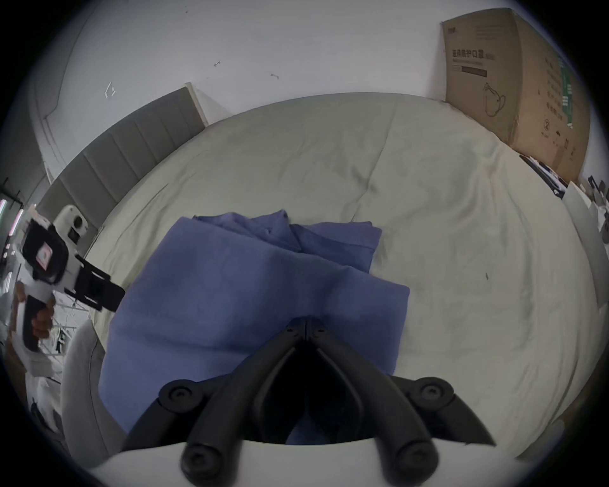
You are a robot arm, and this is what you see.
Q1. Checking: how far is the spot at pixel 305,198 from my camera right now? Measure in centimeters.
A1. about 18.9 centimeters

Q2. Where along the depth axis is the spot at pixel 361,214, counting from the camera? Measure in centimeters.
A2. about 15.9 centimeters

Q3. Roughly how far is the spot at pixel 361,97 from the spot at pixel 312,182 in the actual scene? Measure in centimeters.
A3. about 65.7 centimeters

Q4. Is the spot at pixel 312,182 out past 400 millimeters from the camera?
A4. no

